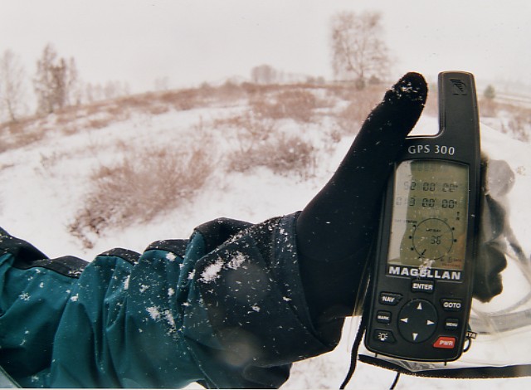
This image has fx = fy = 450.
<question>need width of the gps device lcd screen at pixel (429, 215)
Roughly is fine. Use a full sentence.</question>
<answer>The real width of the gps device lcd screen at pixel (429, 215) is roughly 0.04 m.</answer>
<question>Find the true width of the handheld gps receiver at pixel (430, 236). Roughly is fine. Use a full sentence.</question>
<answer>The physical width of the handheld gps receiver at pixel (430, 236) comes out to 0.05 m.</answer>
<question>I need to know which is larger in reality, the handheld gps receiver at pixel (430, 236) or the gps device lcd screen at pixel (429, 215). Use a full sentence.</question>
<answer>Setting the handheld gps receiver at pixel (430, 236) against the gps device lcd screen at pixel (429, 215), the bigger one is the handheld gps receiver.</answer>
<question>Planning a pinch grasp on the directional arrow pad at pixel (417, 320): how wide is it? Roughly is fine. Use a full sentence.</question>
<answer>The width of the directional arrow pad at pixel (417, 320) is 0.02 m.</answer>
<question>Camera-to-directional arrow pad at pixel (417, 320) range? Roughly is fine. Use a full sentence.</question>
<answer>In this image, the depth of the directional arrow pad at pixel (417, 320) is roughly 0.24 m.</answer>
